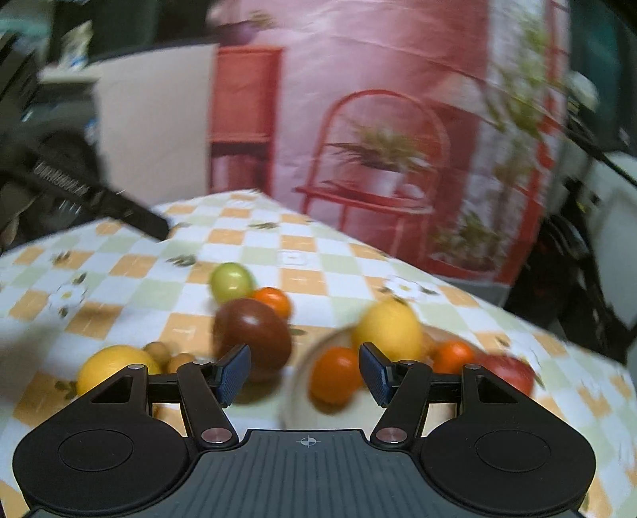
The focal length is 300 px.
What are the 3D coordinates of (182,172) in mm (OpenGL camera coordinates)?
(-512, 442, -1112)

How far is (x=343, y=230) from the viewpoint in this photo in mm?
943

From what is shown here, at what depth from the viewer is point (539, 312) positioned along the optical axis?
942mm

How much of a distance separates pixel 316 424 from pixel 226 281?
0.151 m

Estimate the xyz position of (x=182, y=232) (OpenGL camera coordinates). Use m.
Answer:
(-0.190, 0.071, -0.430)

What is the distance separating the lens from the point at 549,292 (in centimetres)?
89.4

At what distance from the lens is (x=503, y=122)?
0.729 meters

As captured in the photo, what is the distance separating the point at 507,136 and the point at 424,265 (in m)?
0.567

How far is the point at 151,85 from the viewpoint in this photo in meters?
0.910

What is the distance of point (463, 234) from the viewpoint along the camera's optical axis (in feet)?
3.104

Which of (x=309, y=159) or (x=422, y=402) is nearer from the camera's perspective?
(x=422, y=402)

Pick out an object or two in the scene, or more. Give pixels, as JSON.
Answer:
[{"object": "dark red apple", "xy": [252, 337]}, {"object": "yellow fruit", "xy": [116, 365]}]

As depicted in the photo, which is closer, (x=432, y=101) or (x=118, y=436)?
(x=118, y=436)

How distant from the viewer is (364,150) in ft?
2.660

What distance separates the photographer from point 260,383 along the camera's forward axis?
0.217m

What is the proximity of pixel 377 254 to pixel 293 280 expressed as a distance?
165 millimetres

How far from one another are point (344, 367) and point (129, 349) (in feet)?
0.471

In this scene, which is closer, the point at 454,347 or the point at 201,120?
the point at 454,347
